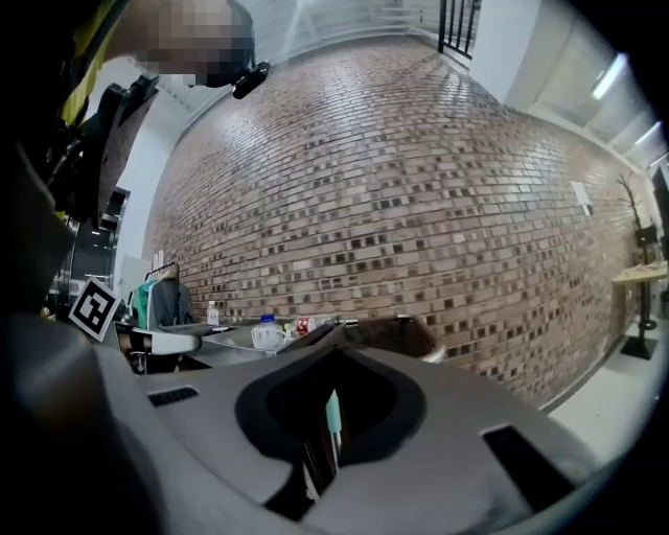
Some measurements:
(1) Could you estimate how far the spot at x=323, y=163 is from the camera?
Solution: 87.9 cm.
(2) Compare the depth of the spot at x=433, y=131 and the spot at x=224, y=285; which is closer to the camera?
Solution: The spot at x=433, y=131.
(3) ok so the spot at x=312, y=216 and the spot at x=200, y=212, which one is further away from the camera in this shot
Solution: The spot at x=200, y=212.
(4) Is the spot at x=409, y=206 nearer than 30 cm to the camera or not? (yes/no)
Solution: No.
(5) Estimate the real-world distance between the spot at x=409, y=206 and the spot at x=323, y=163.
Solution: 57.7 cm.
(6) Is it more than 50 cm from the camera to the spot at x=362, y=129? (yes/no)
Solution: Yes.
